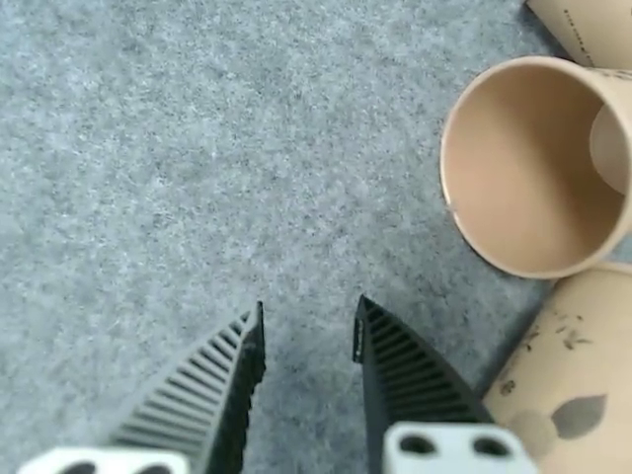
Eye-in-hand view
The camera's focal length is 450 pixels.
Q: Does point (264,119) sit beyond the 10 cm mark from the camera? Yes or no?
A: Yes
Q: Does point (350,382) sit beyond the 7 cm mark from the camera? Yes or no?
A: Yes
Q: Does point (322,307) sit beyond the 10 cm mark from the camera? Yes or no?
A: Yes
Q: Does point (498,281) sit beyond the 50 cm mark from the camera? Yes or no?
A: No
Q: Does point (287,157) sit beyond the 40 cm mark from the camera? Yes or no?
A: No
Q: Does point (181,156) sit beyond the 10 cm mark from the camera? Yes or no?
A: Yes
